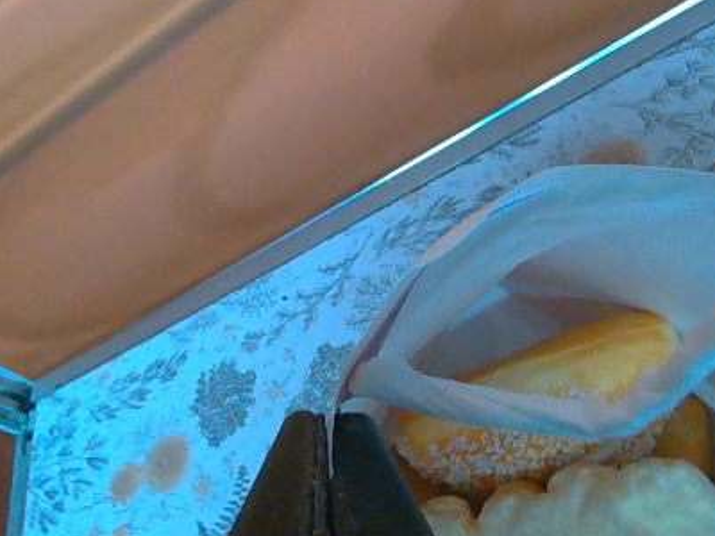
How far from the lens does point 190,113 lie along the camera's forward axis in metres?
0.466

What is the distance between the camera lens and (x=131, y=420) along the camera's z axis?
0.536 metres

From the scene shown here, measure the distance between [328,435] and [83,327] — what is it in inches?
23.08

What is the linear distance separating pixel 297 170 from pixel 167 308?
0.170m

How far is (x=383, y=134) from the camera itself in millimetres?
514

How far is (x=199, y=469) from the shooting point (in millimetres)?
481

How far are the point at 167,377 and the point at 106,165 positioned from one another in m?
0.170

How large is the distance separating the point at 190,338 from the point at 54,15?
260mm

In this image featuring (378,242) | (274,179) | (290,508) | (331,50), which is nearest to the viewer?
(290,508)

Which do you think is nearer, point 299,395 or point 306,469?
point 306,469

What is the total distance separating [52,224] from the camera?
20.34 inches

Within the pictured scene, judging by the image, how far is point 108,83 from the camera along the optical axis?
0.434 m

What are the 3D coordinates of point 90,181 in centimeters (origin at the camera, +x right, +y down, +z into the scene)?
(-19.4, -6.3, 49.3)

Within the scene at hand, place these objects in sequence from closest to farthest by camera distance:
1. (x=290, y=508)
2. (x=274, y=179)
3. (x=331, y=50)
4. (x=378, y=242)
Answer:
(x=290, y=508) → (x=331, y=50) → (x=378, y=242) → (x=274, y=179)

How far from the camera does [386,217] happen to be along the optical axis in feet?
1.636

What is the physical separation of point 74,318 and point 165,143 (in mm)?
213

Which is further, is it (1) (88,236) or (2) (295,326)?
(1) (88,236)

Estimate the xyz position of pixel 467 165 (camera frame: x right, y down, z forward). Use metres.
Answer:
(0.075, -0.071, 0.483)

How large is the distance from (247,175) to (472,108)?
0.571 feet

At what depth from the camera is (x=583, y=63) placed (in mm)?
480

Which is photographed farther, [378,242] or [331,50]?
[378,242]

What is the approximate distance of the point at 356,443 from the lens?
82 millimetres

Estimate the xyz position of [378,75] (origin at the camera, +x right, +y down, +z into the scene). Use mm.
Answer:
(14, -133, 474)
